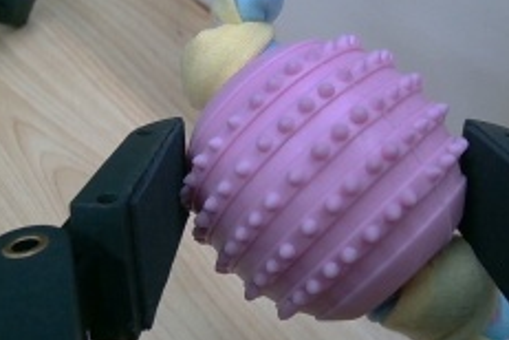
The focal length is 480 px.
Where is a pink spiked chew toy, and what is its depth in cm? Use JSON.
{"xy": [325, 184], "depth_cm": 7.8}
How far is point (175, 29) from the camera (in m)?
0.304
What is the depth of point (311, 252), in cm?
8.0
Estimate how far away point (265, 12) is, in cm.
10.1
